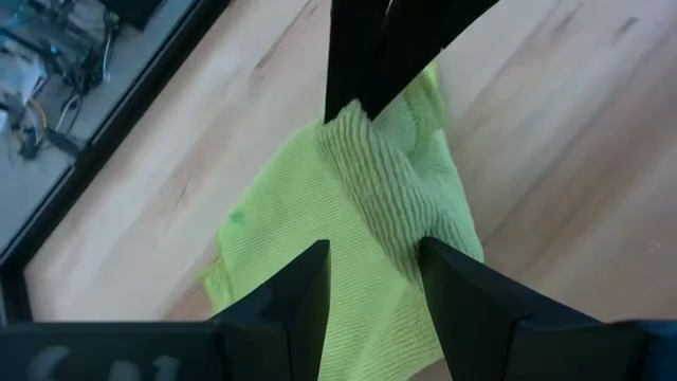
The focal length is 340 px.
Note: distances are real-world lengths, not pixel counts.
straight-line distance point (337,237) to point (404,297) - 52 mm.
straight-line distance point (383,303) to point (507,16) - 181 mm.
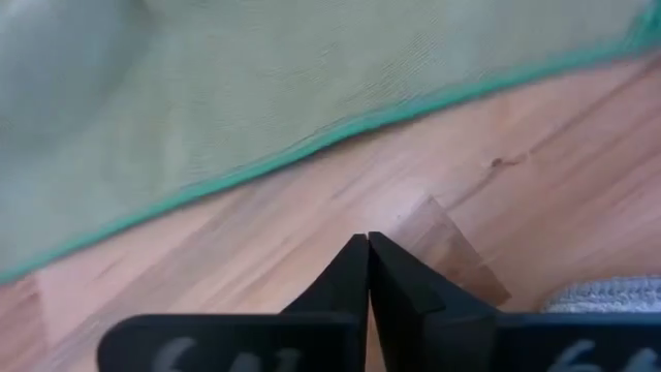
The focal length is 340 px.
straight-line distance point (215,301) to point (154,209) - 56 mm.
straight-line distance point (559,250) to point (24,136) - 275 mm.
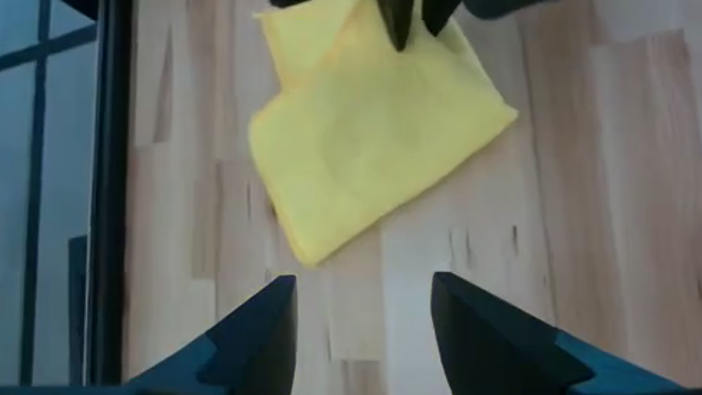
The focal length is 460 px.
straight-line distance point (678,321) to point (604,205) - 67 mm.
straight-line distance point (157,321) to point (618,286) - 318 mm.
